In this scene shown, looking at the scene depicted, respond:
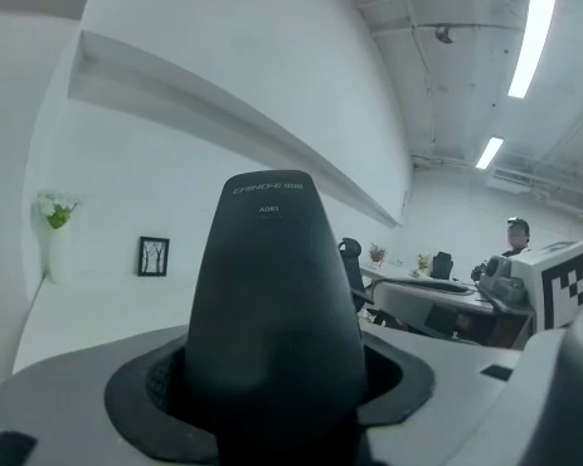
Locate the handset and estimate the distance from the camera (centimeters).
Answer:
(272, 311), 6.9 centimeters

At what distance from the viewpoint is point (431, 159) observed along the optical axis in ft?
11.533

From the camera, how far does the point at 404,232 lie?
408.5 centimetres

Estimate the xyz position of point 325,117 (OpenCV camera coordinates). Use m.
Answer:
(0.208, -0.668, 1.000)

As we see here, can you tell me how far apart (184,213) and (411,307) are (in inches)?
30.71

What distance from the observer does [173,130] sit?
0.569m

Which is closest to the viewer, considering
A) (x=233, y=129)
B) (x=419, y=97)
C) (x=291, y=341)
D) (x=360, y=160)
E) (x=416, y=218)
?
(x=291, y=341)

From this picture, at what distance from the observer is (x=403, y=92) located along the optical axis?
2.023 meters

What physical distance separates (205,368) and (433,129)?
3.929m

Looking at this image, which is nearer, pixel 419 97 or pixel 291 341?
pixel 291 341

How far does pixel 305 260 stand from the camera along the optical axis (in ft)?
0.271

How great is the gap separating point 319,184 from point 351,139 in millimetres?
424

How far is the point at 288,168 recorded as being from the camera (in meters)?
1.102

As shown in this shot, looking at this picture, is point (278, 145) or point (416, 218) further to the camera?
point (416, 218)

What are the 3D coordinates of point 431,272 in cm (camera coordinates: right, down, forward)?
(295.5, 84.1, 355.1)

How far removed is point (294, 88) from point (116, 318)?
1.227 metres

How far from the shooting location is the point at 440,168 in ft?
12.113

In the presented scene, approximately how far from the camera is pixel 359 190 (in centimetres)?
177.3
